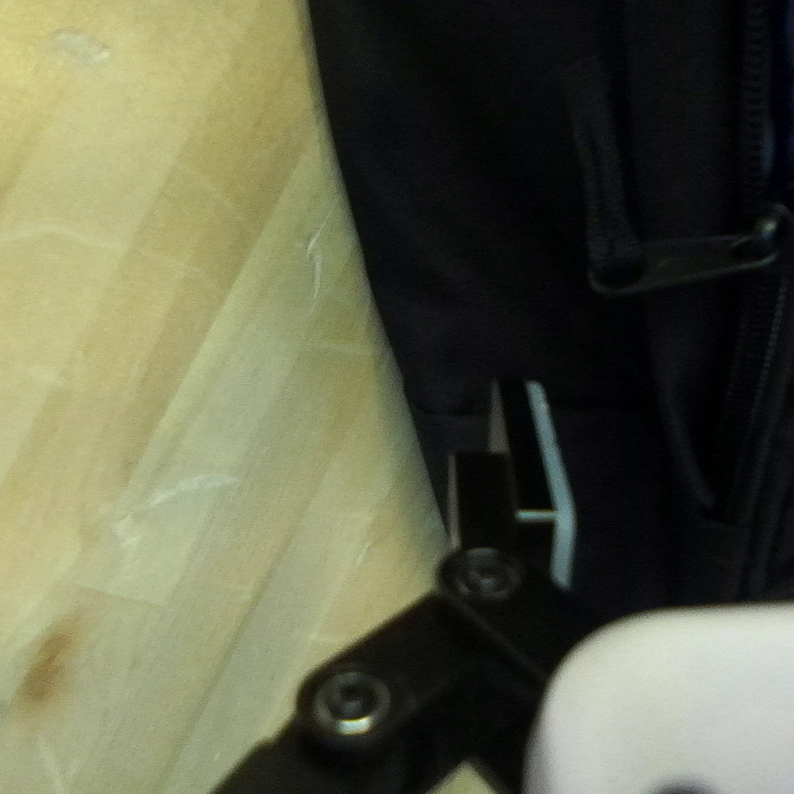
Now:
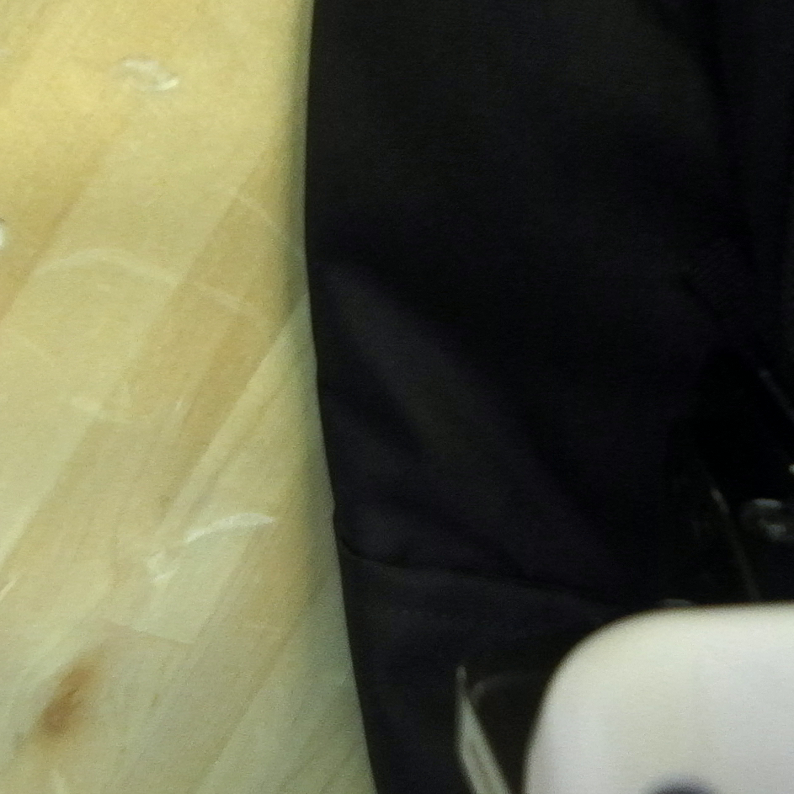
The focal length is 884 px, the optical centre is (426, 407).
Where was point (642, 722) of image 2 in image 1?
on the gripper
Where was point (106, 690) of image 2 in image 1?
[84, 654]
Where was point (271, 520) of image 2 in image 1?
[233, 480]
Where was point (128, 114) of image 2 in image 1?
[63, 87]
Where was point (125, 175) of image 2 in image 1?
[65, 147]
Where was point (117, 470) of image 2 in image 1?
[79, 436]
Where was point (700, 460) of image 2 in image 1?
moved
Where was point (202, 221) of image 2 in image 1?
[143, 189]
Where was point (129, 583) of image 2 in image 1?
[99, 548]
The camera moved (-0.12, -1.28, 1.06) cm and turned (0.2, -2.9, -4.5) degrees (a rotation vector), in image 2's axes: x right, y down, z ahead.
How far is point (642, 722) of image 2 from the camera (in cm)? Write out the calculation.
In image 1: it moves with the camera, so can't triangulate
Depth by eye ≈ 8.0 cm
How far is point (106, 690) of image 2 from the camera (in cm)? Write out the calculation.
In image 1: (84, 654)
Lens distortion: small
Without the rotation = (84, 654) rotated by (-0.2, 2.9, 4.5) degrees = (116, 627)
Shift in y = 627 − 690 = -63 px
Pixels from centre = 627 − 407 = 220 px
Depth = (focal length × move down − pixels from centre × move ahead) ÷ shift = (884 × (-1.28) − 220 × 1.06) ÷ (-63) = (-1131.52 − 233.2) ÷ (-63) = -1364.72 ÷ (-63) = 21.7 cm
